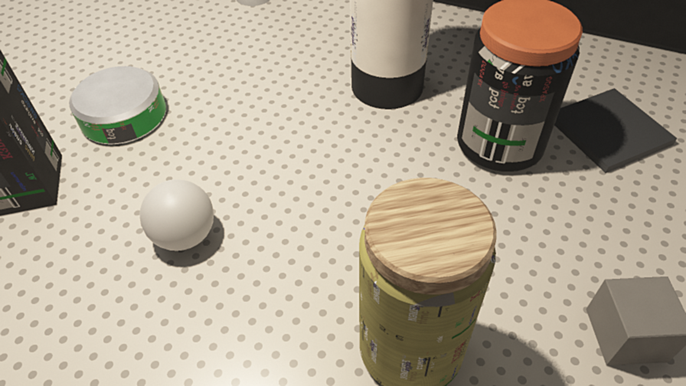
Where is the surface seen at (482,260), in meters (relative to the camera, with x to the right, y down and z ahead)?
(0.068, 0.033, 0.271)

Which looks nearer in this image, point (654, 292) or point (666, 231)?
point (654, 292)

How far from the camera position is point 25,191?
46.9 centimetres

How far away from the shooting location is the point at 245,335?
15.97 inches

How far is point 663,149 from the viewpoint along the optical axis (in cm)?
51.7

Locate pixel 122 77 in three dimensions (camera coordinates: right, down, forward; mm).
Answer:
(-219, -114, 549)

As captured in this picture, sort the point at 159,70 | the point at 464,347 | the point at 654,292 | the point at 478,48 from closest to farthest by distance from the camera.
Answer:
the point at 464,347 → the point at 654,292 → the point at 478,48 → the point at 159,70

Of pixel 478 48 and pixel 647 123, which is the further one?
pixel 647 123

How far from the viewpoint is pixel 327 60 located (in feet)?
2.03

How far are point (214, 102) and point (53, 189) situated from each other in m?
0.17

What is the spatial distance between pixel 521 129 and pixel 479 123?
0.113 feet

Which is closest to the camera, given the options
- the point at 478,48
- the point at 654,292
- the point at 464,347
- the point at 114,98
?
the point at 464,347

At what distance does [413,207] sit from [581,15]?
1.455ft

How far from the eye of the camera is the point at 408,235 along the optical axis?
28.1 centimetres

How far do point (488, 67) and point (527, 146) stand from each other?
85 mm

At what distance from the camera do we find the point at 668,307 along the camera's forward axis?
0.36 m

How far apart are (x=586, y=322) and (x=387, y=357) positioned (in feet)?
0.55

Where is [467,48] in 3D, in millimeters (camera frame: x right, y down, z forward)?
(140, -163, 626)

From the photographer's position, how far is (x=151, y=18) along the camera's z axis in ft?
2.23

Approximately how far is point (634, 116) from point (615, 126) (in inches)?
1.07

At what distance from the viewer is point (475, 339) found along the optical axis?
399 millimetres

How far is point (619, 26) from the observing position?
1.994 feet
